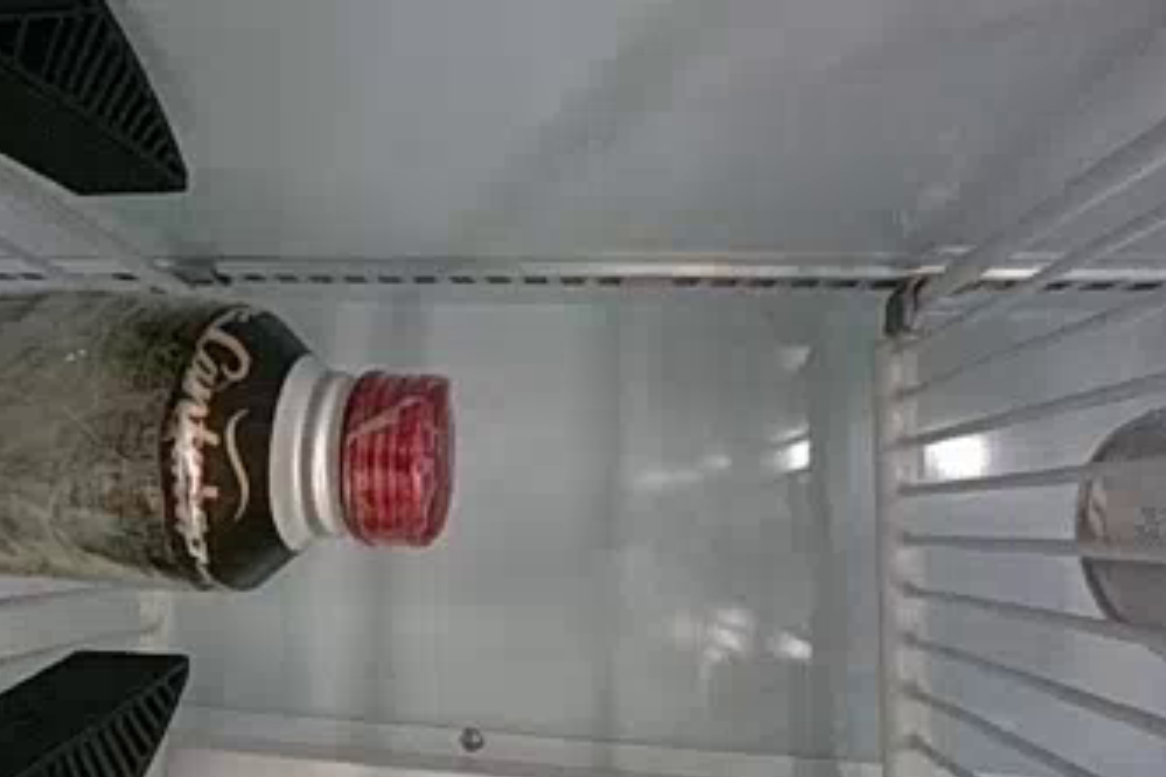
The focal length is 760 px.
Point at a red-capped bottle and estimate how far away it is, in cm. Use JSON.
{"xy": [50, 435], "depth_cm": 14.7}
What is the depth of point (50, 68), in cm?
12.9
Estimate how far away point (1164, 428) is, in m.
0.153
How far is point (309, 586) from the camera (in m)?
0.314
